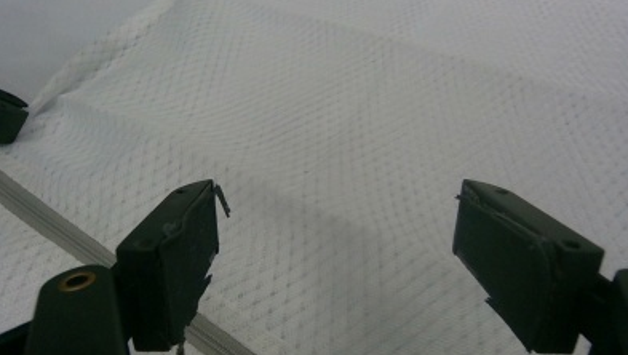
**Question:** depth of the surface at 274,40 relative to the zipper located at 40,219, how much more
**Answer:** about 3.5in

**Question:** Could you check which is nearer to the camera, the surface at 213,19 or the surface at 456,187?
**Answer:** the surface at 456,187

**Question:** Quick one: depth of the surface at 26,107?
**Answer:** about 8.8in

**Question:** Tell me: the surface at 516,267 or the surface at 270,111, which is nearer the camera?
**Answer:** the surface at 516,267

